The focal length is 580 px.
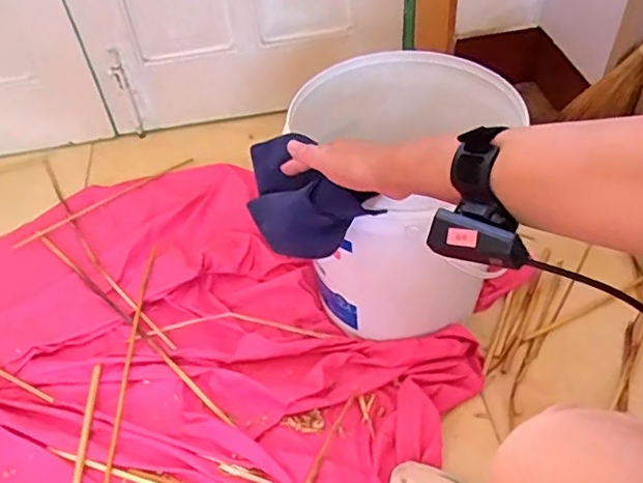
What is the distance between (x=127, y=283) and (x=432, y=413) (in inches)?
20.35

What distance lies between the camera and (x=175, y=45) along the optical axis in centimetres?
109.5

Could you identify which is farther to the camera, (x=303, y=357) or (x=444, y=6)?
(x=444, y=6)

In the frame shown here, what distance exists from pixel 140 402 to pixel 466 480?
17.37 inches

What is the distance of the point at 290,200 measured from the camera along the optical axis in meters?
0.608

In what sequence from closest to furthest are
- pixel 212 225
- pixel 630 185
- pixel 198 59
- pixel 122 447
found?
pixel 630 185
pixel 122 447
pixel 212 225
pixel 198 59

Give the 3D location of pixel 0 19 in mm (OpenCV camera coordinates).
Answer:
(-562, -389, 1022)

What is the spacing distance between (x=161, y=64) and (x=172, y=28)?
0.075 m

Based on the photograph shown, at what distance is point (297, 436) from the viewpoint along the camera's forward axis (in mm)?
771

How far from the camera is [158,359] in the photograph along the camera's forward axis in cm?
84.1

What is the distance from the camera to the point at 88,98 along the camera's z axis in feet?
3.756

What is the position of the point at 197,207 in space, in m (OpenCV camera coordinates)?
(-0.221, -0.060, 1.037)

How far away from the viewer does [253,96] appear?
117.4 cm

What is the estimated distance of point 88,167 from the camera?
1.181 metres

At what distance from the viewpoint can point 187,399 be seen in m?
0.801

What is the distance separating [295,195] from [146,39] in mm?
646

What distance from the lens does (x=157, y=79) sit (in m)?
1.129

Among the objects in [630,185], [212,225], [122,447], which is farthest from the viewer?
[212,225]

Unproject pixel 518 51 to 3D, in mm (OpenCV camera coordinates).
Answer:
(376, -363, 1114)

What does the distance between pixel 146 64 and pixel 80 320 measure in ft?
1.657

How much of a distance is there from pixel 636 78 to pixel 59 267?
3.225 ft

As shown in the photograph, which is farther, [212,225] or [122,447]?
[212,225]

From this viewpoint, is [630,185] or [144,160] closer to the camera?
[630,185]
